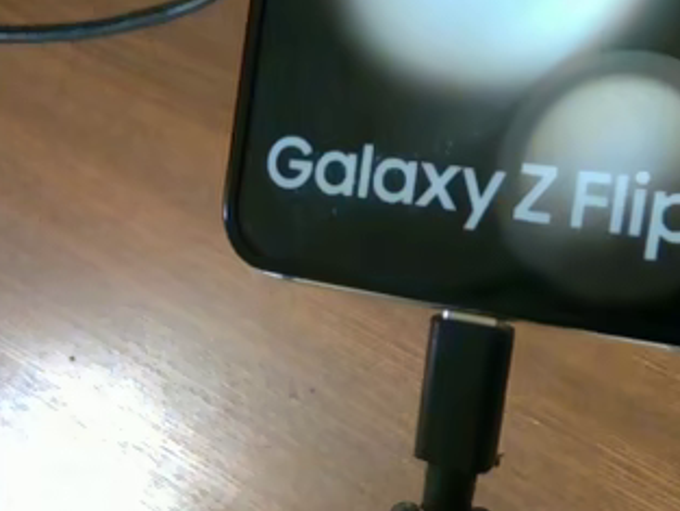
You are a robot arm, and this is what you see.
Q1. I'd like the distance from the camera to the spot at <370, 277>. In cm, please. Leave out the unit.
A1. 8.6

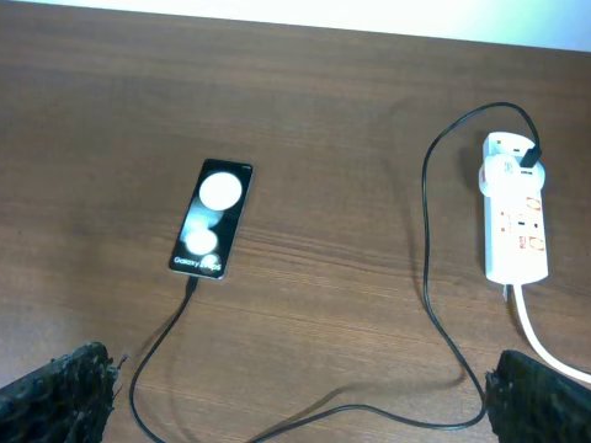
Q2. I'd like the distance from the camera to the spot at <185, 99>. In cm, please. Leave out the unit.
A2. 61.8

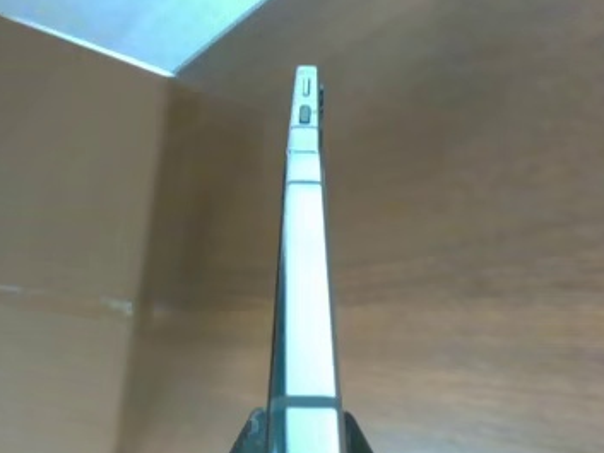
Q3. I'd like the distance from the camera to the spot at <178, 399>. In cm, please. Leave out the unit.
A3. 73.2

